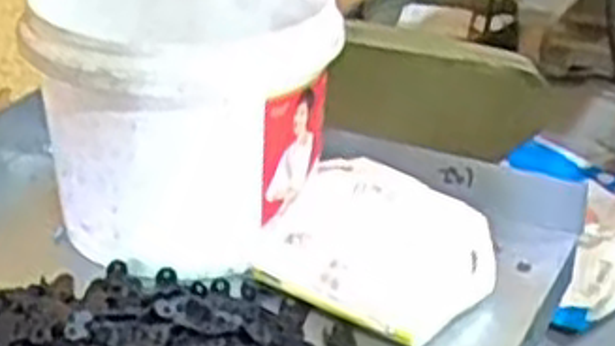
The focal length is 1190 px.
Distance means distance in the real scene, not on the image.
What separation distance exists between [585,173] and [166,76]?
1974mm

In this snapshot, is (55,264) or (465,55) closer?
(55,264)

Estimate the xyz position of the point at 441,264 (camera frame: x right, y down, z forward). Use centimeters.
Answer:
(7.8, 5.4, 69.9)

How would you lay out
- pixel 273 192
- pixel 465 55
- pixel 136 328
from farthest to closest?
pixel 465 55, pixel 273 192, pixel 136 328

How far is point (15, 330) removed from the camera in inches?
26.31

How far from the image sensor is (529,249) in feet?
2.53

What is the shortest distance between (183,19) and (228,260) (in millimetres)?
191

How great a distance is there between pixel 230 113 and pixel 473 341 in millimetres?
189

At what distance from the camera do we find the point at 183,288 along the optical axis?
707mm

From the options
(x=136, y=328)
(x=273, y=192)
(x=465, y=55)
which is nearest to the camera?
(x=136, y=328)

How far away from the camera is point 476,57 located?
5.961ft

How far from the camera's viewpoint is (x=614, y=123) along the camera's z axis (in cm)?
275.7

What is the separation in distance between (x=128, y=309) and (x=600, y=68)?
236.4cm

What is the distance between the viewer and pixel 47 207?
0.81 meters

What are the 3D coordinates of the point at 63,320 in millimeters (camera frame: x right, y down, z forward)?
(-133, 81, 668)

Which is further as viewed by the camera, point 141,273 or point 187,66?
point 141,273

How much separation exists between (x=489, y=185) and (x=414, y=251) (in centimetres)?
12.2

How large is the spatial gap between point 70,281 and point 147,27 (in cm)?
19.4

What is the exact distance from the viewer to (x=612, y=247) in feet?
7.10

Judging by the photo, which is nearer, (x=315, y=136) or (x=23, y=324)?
(x=23, y=324)

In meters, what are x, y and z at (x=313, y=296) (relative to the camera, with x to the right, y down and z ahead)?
(0.003, 0.072, 0.701)

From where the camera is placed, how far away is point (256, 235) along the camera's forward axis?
73.0cm

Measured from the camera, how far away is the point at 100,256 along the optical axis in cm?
74.6
